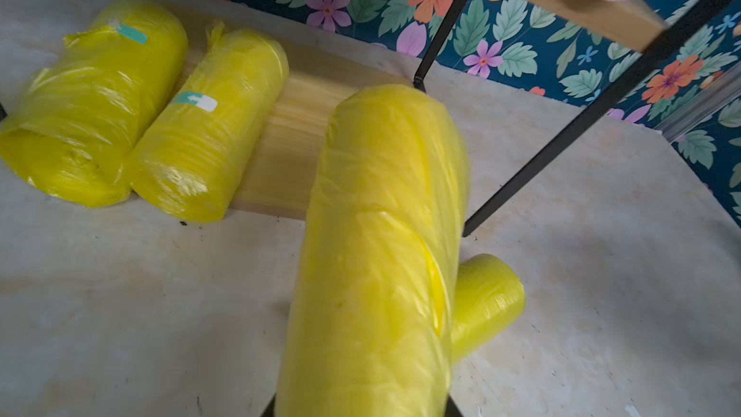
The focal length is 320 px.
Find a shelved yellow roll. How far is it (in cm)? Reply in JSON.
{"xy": [190, 155], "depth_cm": 16.8}
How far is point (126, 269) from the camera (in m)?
0.181
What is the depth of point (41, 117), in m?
0.145
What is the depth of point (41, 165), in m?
0.159
